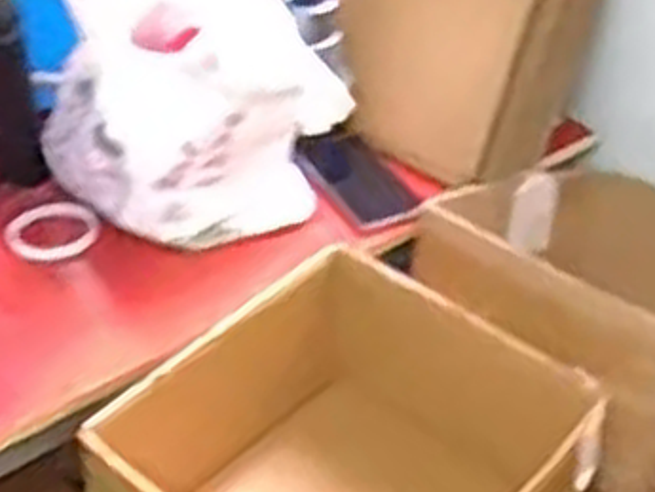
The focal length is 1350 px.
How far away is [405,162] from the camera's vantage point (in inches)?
55.45

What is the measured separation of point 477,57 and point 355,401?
1.186 feet

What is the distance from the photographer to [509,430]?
131.3 cm

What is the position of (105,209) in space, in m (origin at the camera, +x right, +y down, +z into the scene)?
(-0.215, -0.035, 1.315)

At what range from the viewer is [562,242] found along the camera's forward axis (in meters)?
1.53

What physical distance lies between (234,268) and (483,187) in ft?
0.85

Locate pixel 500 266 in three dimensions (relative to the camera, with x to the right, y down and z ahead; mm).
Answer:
(164, 20, 1275)

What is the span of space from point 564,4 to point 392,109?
210mm

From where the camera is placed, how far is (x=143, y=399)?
3.714ft

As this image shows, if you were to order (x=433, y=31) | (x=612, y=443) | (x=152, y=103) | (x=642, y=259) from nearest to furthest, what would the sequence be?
(x=612, y=443) → (x=152, y=103) → (x=433, y=31) → (x=642, y=259)

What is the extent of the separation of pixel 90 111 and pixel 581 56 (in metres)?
0.50

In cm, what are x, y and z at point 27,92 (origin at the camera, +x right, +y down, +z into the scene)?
(-31.1, -16.0, 140.6)

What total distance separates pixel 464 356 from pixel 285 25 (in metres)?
0.36

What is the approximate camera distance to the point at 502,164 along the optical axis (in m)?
1.37

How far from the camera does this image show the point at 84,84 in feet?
4.31

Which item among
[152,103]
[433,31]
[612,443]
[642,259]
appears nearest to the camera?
[612,443]

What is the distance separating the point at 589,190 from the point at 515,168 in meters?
0.15

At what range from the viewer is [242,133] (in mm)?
1276

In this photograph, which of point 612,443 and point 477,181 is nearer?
point 612,443

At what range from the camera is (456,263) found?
1.30 m

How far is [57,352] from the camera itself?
1.26m

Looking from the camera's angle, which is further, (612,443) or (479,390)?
(479,390)

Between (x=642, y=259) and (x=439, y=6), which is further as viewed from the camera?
(x=642, y=259)
